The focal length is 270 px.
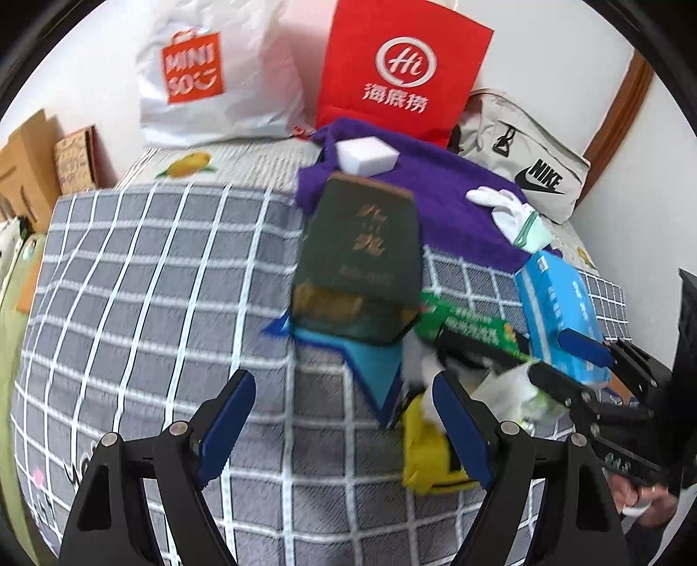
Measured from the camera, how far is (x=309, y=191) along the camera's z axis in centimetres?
21.6

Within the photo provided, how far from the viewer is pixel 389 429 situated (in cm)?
16.7

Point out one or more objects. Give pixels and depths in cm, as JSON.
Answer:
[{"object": "bed", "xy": [144, 278], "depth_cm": 18.4}]

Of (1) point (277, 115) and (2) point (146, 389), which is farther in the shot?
(1) point (277, 115)

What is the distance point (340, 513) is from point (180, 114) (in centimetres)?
44.7

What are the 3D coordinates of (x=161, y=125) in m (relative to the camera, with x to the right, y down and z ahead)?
(-0.261, -0.253, 0.251)

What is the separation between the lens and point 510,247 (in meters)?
0.251

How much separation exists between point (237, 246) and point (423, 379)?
0.181m

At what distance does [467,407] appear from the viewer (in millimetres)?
83

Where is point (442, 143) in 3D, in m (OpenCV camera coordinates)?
(0.167, -0.270, 0.375)

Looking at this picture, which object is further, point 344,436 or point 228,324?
point 228,324

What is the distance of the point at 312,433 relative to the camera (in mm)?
155

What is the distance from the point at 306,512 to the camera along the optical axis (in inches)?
4.83

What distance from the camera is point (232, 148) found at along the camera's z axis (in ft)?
1.007

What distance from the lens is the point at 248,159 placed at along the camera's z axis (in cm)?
29.8

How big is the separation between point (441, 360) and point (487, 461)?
0.403ft

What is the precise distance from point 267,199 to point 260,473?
230 millimetres

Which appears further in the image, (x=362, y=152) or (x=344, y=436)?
(x=362, y=152)
